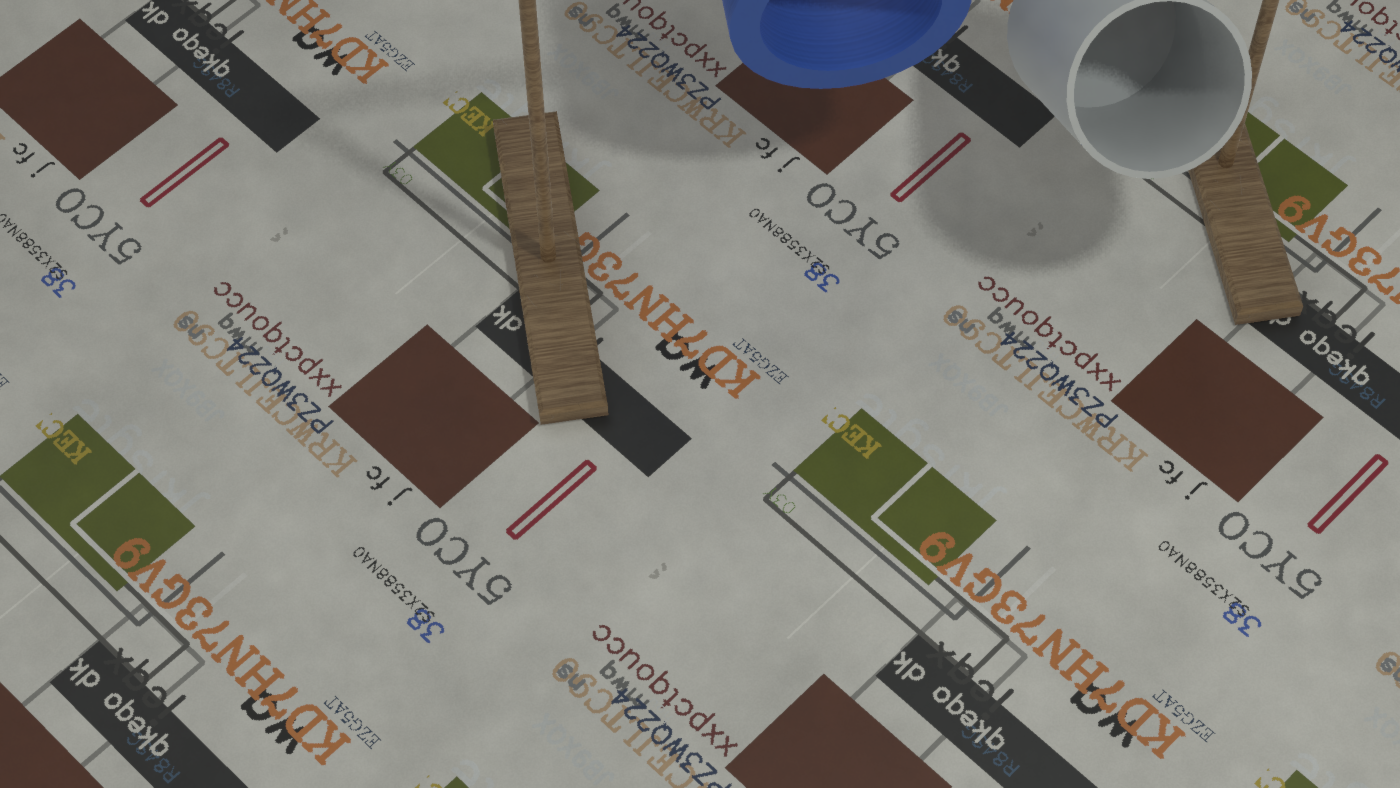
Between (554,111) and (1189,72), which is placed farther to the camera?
(554,111)

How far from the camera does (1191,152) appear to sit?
3.859 feet

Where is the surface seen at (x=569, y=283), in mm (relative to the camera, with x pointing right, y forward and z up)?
(-58, 1290, 49)

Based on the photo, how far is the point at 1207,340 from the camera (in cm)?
129.0

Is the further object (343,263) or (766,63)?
(343,263)

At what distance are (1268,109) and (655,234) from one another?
29.5 centimetres

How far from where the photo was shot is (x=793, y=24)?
3.993 feet

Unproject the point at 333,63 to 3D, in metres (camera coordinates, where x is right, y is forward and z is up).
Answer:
(-0.174, 1.366, 0.157)

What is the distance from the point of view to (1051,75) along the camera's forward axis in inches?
46.11

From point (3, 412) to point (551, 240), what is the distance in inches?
9.96

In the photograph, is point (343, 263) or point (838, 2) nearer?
point (838, 2)

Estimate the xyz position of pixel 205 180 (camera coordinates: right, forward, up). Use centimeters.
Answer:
(-22.8, 133.2, 9.9)

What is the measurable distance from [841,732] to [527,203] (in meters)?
0.290

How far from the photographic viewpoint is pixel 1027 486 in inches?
49.31

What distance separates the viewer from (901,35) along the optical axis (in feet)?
3.969

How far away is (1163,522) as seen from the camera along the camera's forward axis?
124.4 cm

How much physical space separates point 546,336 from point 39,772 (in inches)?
11.31

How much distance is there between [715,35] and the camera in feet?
4.509

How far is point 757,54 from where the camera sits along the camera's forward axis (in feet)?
3.912

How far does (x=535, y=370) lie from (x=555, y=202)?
88 millimetres

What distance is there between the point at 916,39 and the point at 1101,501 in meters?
0.217
